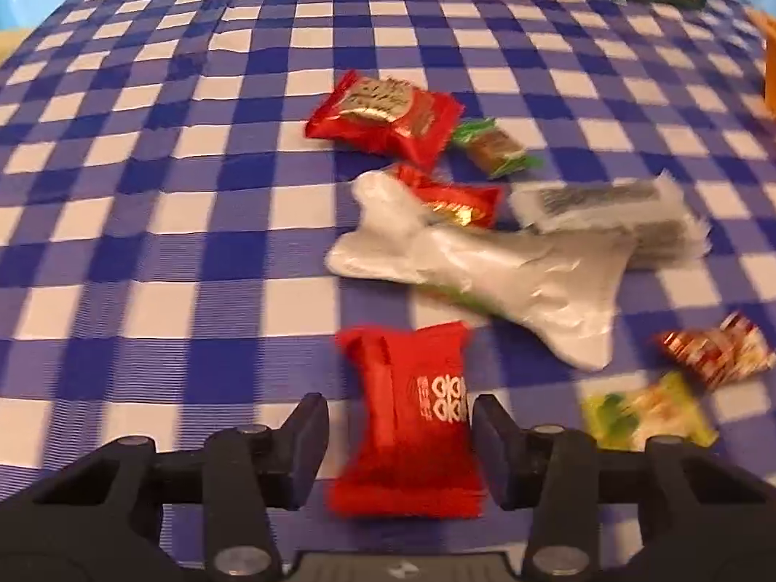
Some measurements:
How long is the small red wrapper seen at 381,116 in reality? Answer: 6.5 cm
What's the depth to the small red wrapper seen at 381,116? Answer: 24.7 cm
